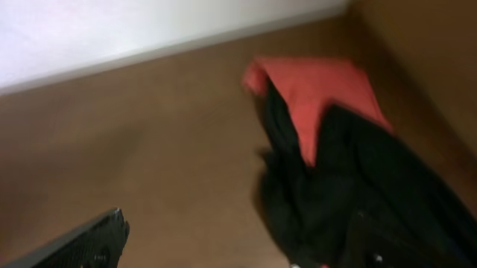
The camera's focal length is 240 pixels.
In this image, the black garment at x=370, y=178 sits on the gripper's right.
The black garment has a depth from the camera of 35 cm.
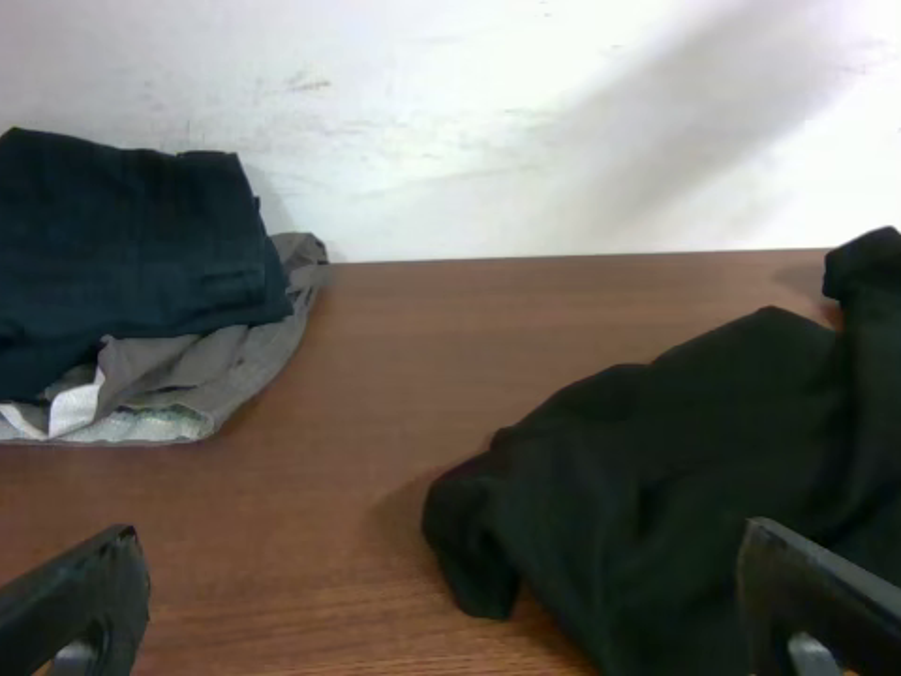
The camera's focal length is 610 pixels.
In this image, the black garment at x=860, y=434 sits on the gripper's right.
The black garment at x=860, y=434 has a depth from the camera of 34 cm.
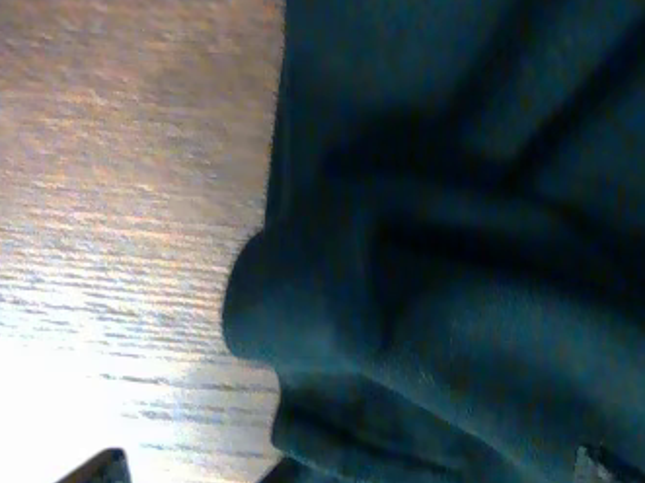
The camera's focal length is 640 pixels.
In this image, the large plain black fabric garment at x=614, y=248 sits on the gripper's right.
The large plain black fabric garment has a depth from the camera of 14 cm.
